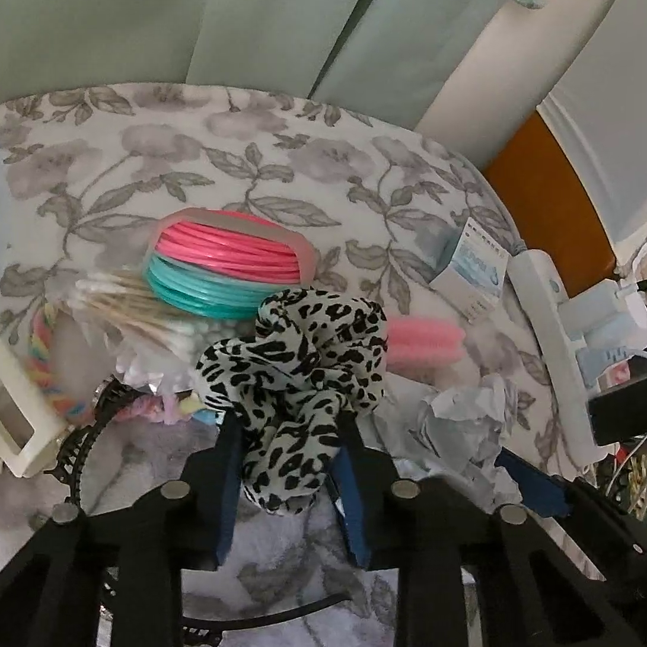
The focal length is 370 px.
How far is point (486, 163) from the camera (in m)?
0.346
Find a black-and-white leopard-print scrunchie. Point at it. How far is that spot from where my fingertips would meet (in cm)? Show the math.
Where the fingertips would meet: pixel (283, 423), depth ≈ 13.1 cm
Black-and-white leopard-print scrunchie: pixel (314, 360), depth ≈ 11.7 cm
Ahead = object depth - fingertip depth = 11.7 - 13.1 = -1.4 cm
Right of the fingertips ≈ 1.0 cm
Down from the fingertips ≈ -2.4 cm
Total distance = √(ahead² + right² + down²) = √((-1.4)² + 1.0² + (-2.4)²) = 3.0 cm
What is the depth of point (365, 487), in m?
0.078
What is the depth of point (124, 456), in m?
0.141
